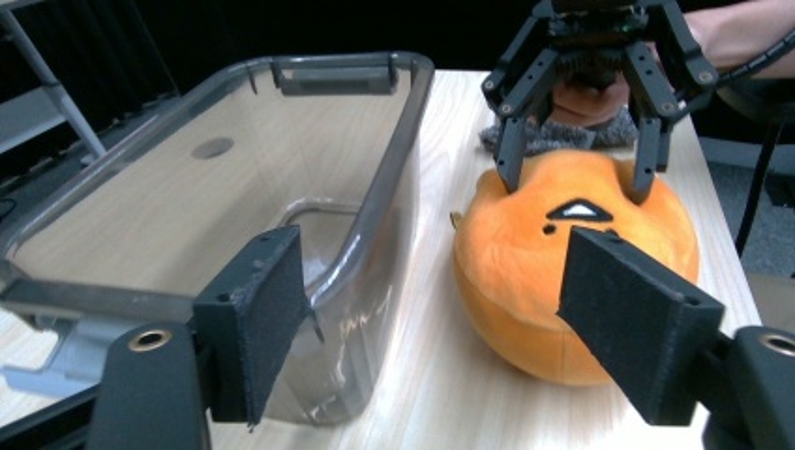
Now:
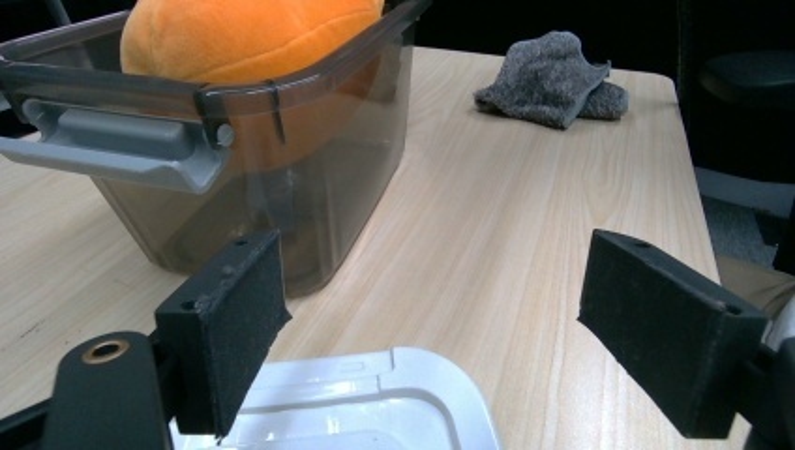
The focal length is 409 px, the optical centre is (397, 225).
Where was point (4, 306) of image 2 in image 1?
out of view
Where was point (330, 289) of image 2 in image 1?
[372, 409]
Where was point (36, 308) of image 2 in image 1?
out of view
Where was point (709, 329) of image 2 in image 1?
on the gripper
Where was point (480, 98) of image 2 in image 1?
[486, 138]
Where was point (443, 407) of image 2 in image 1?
out of view
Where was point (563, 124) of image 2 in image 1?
hidden
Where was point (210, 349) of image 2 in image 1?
on the gripper
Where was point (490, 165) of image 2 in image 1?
hidden
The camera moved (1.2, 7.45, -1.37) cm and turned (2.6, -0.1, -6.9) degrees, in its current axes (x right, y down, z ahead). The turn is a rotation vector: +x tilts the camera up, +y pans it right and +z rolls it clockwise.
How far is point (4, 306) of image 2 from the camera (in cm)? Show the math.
Match in image 1: out of view, so can't triangulate
Depth by eye ~ 23.2 cm
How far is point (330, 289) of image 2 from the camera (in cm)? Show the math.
Match in image 1: (372, 409)
Lens distortion: small
With the camera's turn undone = (372, 409) rotated by (-2.6, 0.1, 6.9) degrees = (349, 427)
Shift in y = 427 - 289 = 138 px
Pixels from centre = 427 - 225 = 202 px
Depth = (focal length * move down - pixels from centre * move ahead) / shift = (409 * 7.45 - 202 * (-1.37)) / 138 = (3047.05 - (-276.74)) / 138 = 3323.79 / 138 = 24.1 cm
